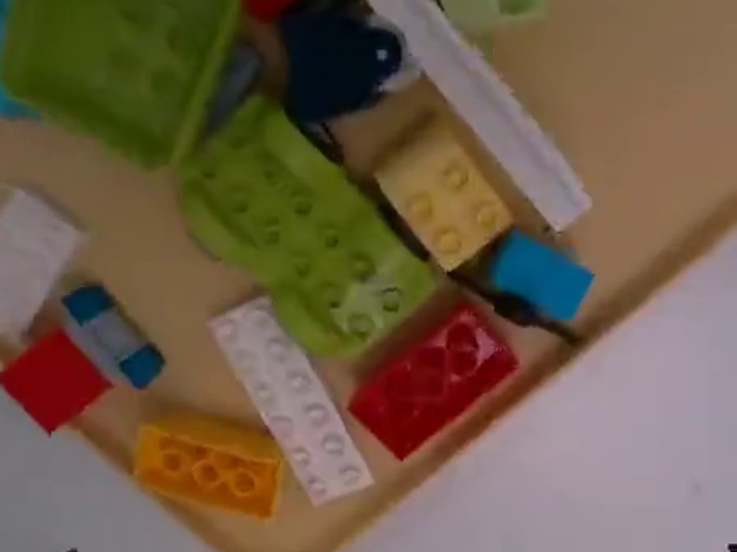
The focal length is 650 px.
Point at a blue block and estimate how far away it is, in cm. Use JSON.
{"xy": [531, 271], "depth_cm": 22.5}
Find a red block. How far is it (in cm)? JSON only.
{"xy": [447, 371], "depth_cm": 25.2}
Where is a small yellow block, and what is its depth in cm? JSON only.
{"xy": [432, 180], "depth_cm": 23.2}
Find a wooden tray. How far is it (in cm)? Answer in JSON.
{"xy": [693, 74], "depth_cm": 22.7}
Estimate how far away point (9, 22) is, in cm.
20.1
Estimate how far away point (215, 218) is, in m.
0.23
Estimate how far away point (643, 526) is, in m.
0.30
